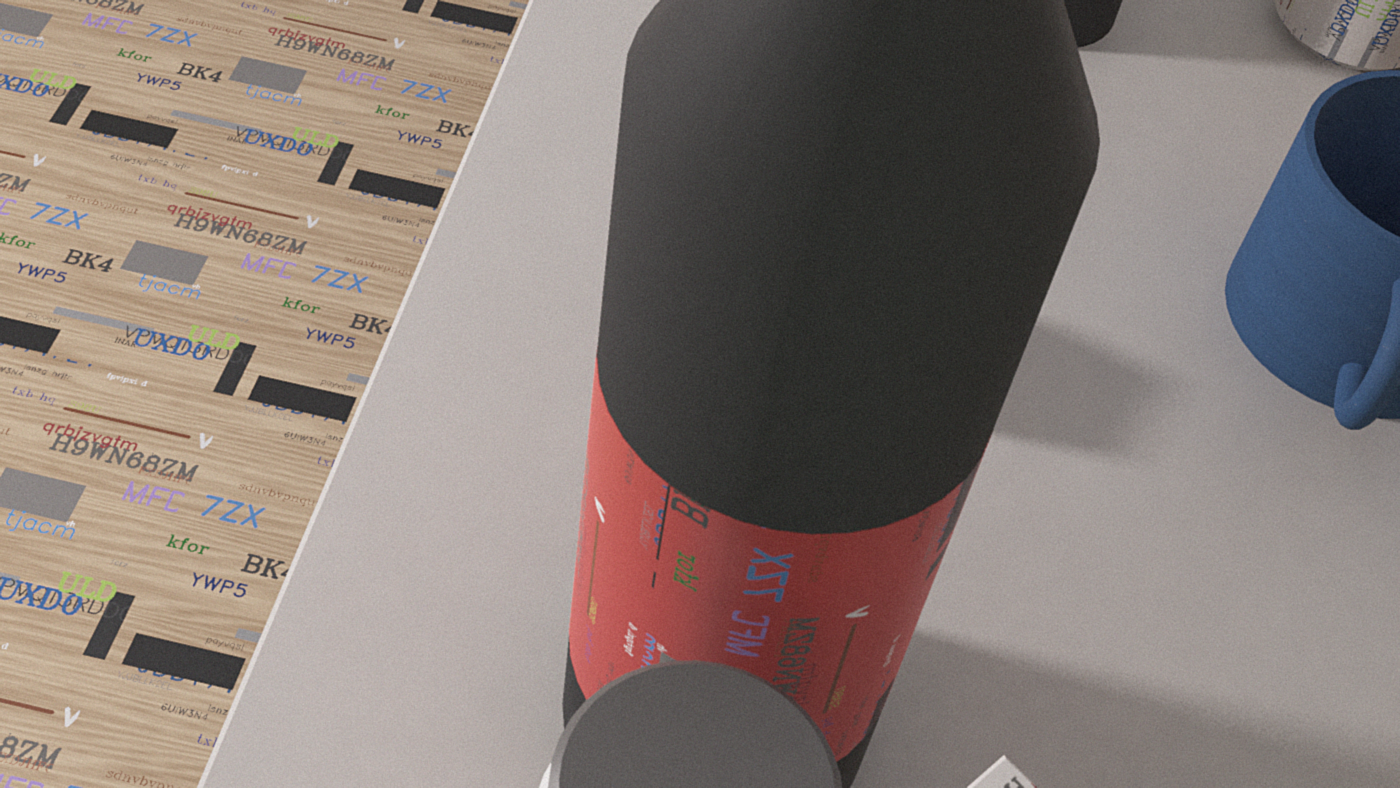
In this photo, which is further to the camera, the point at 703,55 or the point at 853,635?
the point at 853,635

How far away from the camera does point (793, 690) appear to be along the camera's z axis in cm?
40.3

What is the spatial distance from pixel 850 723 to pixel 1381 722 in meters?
0.19

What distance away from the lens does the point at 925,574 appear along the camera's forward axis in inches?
15.39

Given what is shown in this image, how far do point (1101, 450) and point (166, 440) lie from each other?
2.885ft

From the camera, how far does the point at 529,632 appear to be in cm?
50.8

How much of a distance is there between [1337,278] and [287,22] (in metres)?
1.21

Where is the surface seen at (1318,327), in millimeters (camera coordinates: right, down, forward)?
(205, -22, 579)

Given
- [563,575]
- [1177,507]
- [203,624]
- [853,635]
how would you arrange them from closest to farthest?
[853,635]
[563,575]
[1177,507]
[203,624]

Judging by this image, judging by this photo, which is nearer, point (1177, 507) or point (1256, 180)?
point (1177, 507)

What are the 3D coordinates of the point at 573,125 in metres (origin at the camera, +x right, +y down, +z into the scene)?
(-0.047, -0.099, 0.644)

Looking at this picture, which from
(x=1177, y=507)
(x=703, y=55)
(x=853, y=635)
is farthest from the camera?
(x=1177, y=507)

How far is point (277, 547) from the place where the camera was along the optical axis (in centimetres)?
123.4

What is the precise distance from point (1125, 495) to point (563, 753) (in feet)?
0.93

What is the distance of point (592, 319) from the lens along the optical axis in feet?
1.92

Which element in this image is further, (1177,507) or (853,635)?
(1177,507)

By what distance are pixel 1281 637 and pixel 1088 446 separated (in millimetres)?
86

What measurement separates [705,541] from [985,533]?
0.21m

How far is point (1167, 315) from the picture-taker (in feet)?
2.02

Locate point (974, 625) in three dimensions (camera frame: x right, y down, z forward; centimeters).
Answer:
(8.3, 7.0, 52.7)

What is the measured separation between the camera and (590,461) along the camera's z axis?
0.39 metres

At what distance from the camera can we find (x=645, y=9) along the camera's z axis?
0.69 meters

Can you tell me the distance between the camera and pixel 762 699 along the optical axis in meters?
0.35
